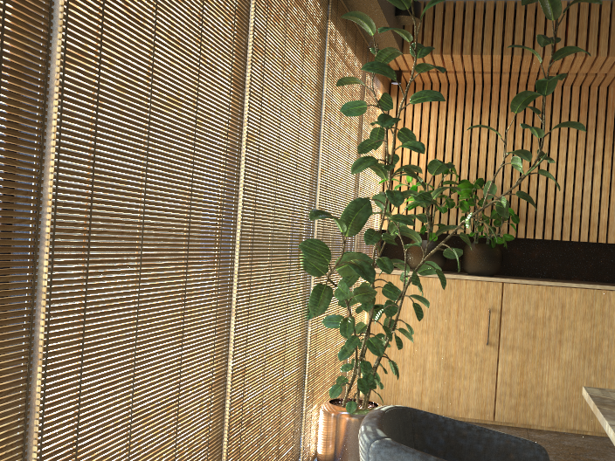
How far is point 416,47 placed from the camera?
4.26 m

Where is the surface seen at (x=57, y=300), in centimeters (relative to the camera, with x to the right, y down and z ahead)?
(-63, 18, 196)

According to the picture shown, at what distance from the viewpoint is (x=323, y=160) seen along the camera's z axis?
491cm

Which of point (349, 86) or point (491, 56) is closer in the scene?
point (349, 86)

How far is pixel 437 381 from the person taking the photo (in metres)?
6.74

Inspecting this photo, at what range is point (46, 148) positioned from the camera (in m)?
1.93

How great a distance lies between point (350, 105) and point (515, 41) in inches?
79.2

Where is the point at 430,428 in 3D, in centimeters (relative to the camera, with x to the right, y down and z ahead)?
(44, 71, 277)

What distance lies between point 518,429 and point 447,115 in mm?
3034

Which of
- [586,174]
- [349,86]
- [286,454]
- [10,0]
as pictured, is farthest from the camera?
[586,174]

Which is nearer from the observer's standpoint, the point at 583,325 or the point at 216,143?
the point at 216,143

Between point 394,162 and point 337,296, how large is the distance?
901 millimetres

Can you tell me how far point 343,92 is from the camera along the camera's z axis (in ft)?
17.6

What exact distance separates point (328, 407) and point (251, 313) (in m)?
1.67

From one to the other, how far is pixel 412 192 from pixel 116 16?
12.6ft

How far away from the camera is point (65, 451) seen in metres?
2.05

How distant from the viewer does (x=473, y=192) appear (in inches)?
276

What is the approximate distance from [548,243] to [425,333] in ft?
5.17

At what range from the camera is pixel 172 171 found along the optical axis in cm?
261

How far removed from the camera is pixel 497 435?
9.01 feet

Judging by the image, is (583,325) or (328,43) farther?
(583,325)

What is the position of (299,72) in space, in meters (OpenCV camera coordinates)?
(-0.04, -0.84, 4.16)

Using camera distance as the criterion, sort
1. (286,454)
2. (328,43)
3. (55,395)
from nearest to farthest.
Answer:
(55,395)
(286,454)
(328,43)
